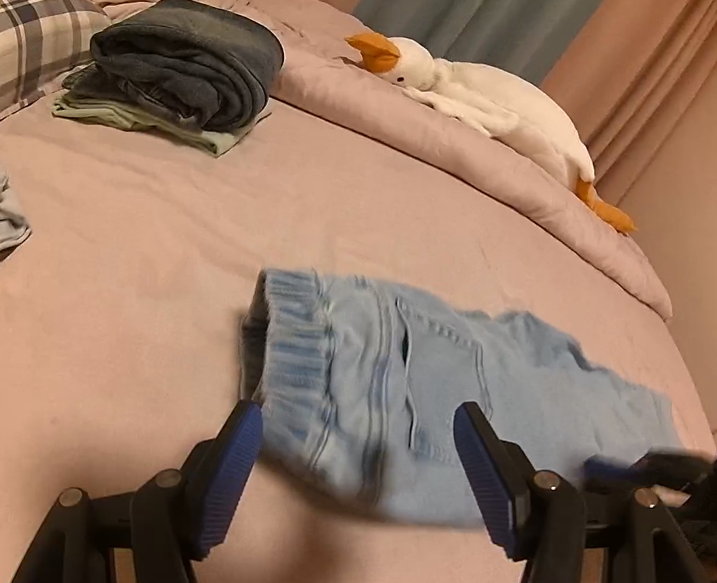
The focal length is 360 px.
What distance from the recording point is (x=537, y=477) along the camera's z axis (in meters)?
0.070

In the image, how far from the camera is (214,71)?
271mm

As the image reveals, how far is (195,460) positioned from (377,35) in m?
0.745

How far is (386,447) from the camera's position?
0.513 ft

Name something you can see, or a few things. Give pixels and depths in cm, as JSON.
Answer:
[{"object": "pink bed sheet", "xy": [155, 261], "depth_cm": 21.5}, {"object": "white goose plush", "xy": [479, 90], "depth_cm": 67.6}]

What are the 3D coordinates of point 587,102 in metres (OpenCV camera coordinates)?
(0.942, -0.802, 1.119)

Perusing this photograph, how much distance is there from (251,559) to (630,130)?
1813 millimetres

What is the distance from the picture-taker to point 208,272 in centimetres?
23.1

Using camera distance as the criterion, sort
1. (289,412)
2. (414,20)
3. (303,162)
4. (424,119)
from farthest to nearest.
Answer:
(414,20) → (424,119) → (303,162) → (289,412)

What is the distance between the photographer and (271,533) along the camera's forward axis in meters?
0.146

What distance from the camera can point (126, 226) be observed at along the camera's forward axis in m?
0.220

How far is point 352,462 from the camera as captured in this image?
148 millimetres

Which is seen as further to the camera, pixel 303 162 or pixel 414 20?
pixel 414 20

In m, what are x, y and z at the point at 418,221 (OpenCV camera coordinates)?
(0.069, -0.082, 0.410)

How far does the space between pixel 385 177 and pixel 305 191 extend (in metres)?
0.141

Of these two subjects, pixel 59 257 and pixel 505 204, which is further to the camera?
pixel 505 204

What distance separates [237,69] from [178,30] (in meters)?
0.073

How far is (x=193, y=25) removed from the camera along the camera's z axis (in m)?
0.236
